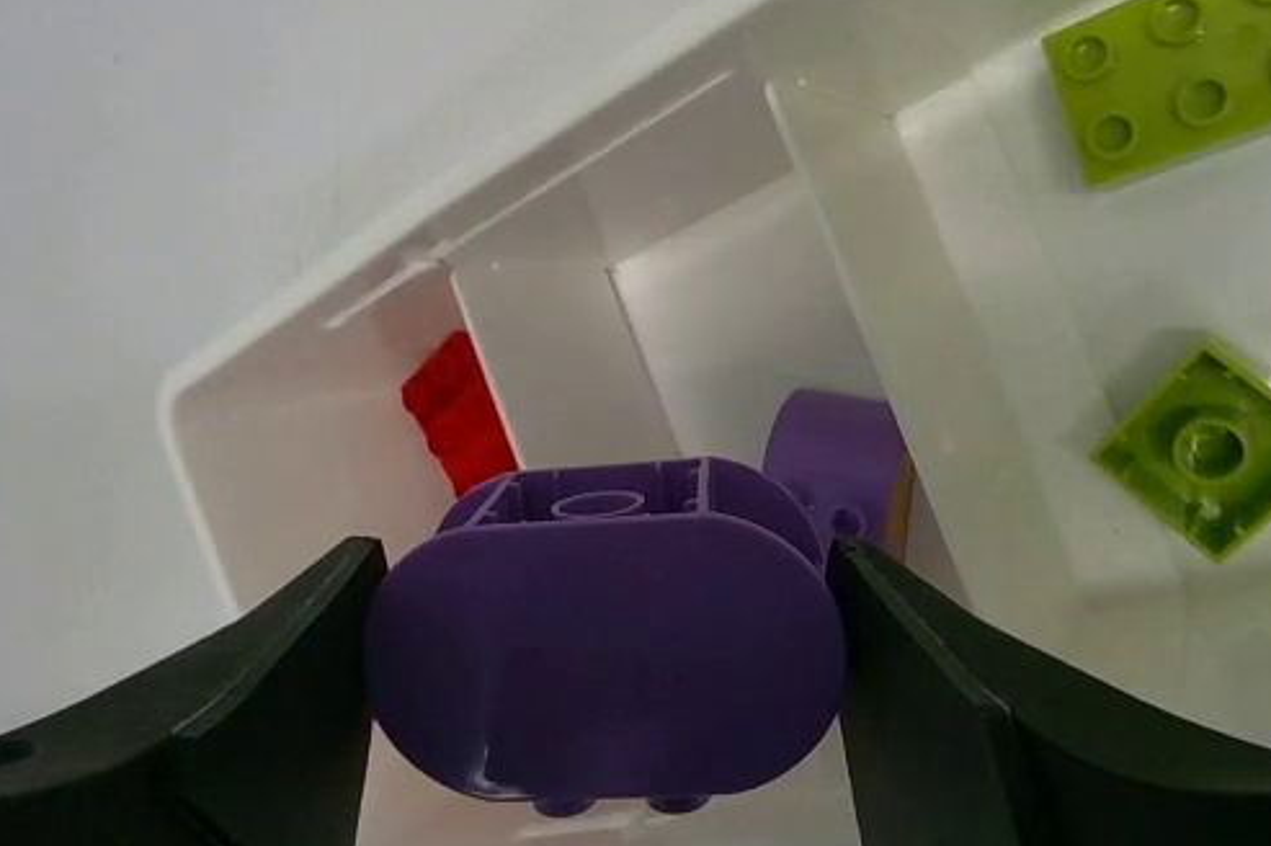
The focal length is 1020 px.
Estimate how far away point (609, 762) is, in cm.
12.3
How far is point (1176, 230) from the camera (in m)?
0.208
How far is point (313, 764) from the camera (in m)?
0.106
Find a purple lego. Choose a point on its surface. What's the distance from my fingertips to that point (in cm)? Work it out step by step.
Where the fingertips would meet: pixel (608, 559), depth ≈ 14.9 cm
Purple lego: pixel (617, 630), depth ≈ 12.1 cm
Ahead = object depth − fingertip depth = 12.1 − 14.9 = -2.8 cm
Right of the fingertips ≈ 0.2 cm
Down from the fingertips ≈ 0.4 cm
Distance = √(ahead² + right² + down²) = √((-2.8)² + 0.2² + 0.4²) = 2.8 cm
